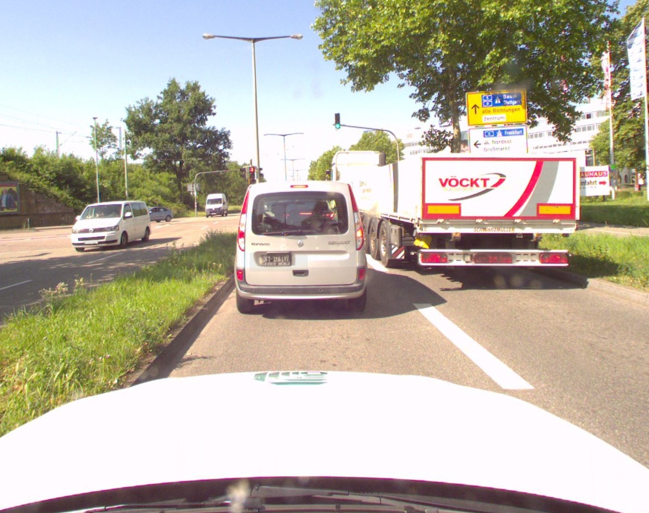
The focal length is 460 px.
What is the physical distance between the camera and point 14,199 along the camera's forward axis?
123 feet

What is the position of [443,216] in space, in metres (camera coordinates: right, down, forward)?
(1.81, -0.66, 7.34)

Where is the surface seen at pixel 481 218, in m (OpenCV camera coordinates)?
(2.37, -0.62, 7.34)

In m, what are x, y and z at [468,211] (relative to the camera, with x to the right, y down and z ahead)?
(2.29, -0.75, 7.69)

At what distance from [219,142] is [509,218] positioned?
69836 mm

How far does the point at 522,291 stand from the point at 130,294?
595cm

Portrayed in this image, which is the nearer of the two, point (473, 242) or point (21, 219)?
point (473, 242)

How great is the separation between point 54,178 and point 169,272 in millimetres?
42303

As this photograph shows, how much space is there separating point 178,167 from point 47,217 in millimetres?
36359

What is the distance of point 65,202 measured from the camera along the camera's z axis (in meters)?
40.5

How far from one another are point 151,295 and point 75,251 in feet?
45.1

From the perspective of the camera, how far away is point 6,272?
11.8 m

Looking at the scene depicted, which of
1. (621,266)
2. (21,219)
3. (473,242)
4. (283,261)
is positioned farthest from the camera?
(21,219)

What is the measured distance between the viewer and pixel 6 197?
122ft

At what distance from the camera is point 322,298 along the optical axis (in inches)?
260

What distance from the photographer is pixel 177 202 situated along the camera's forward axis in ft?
202

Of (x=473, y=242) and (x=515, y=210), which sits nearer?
(x=515, y=210)

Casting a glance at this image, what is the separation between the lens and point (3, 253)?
18203mm

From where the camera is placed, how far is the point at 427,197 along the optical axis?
765cm

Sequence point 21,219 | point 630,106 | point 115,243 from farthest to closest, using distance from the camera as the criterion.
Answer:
point 630,106
point 21,219
point 115,243

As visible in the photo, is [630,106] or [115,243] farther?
[630,106]

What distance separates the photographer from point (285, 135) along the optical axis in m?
58.8

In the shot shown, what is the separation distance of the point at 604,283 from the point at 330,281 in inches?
186
